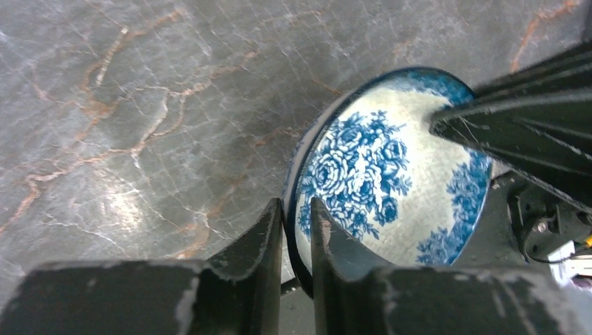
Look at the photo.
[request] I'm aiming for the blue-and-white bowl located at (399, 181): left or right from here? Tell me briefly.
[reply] In this image, the blue-and-white bowl located at (399, 181) sits on the gripper's right.
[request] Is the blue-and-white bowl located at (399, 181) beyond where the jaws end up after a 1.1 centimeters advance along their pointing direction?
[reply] Yes
